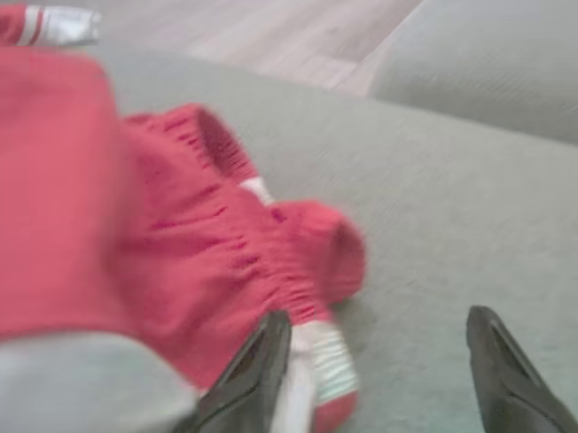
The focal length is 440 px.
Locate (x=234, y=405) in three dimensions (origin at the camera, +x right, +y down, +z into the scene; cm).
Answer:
(-1.0, 3.4, 7.9)

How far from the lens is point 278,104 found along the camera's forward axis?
29.2 cm

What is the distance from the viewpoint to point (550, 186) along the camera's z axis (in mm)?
204

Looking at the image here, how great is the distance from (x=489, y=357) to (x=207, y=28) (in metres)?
1.500

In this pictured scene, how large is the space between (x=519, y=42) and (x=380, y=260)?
1.084ft

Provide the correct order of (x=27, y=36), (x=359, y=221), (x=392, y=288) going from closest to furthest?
(x=392, y=288), (x=359, y=221), (x=27, y=36)

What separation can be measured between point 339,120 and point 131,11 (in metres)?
1.549

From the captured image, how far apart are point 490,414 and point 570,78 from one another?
0.382 metres

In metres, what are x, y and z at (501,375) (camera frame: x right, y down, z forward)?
(0.040, 0.030, 0.074)

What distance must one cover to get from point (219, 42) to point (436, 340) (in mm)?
1344

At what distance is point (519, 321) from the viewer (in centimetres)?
14.4

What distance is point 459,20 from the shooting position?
17.50 inches

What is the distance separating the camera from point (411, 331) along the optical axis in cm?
14.7

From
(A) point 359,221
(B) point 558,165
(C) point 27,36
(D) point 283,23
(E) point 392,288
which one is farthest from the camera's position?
(D) point 283,23

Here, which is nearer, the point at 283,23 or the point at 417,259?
the point at 417,259

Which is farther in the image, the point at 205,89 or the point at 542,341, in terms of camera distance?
the point at 205,89

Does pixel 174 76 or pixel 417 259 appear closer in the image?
pixel 417 259

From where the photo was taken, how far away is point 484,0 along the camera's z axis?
46.4 cm

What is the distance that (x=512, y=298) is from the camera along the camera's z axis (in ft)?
0.498

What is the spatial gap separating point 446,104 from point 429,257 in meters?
0.272

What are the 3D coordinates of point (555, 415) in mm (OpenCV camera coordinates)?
(44, 33, 63)

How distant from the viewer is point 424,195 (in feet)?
0.677

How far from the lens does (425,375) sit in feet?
0.439
